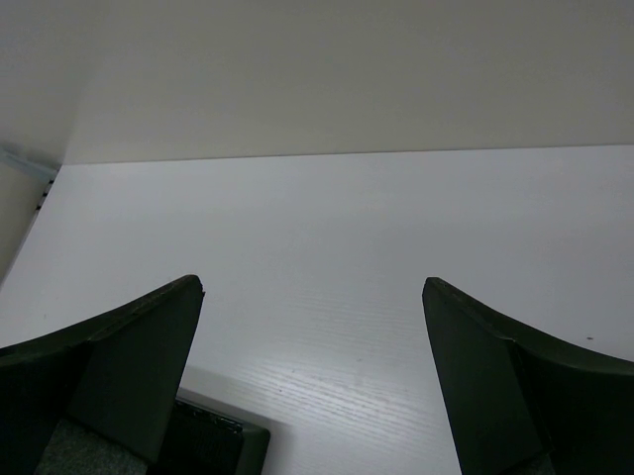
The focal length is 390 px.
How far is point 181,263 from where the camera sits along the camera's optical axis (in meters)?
0.529

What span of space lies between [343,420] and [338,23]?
13.75 inches

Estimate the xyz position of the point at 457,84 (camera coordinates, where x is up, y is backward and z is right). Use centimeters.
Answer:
(13.0, -33.5, 11.4)

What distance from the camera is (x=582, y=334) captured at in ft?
1.049

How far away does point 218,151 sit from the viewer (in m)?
0.556

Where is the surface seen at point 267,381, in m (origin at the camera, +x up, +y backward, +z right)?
(-0.157, -0.415, -0.062)

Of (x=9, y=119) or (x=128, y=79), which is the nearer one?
(x=128, y=79)

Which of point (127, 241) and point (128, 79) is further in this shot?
point (127, 241)

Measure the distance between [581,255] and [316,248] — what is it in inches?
10.34

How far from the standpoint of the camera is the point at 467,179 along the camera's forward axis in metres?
0.411

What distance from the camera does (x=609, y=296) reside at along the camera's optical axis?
322mm

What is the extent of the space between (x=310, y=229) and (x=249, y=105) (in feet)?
0.513

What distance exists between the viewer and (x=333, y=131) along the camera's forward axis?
0.444 metres

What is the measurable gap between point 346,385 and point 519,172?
0.275 meters

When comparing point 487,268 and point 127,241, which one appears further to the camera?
point 127,241

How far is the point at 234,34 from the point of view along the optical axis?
0.333 metres

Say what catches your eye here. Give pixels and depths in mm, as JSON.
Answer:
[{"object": "tray", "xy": [213, 440], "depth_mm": 368}]

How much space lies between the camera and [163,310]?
117mm
